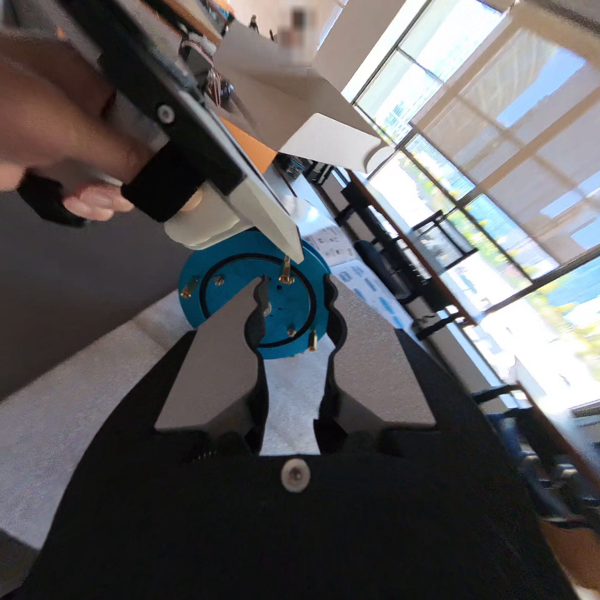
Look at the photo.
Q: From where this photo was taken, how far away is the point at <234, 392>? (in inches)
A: About 2.8 in.
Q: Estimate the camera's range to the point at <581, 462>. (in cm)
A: About 88.5 cm.
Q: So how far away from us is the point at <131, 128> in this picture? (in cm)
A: About 11.9 cm.
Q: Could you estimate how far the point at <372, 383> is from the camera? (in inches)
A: About 2.9 in.
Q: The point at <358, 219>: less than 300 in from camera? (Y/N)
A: Y.
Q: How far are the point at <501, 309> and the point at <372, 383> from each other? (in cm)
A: About 358.4 cm.
